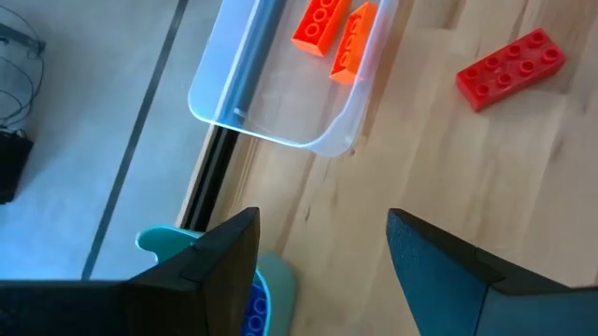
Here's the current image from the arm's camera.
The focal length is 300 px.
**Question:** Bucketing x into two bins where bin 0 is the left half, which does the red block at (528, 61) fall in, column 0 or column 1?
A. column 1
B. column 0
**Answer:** A. column 1

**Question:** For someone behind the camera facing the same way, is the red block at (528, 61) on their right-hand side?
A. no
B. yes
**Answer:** B. yes

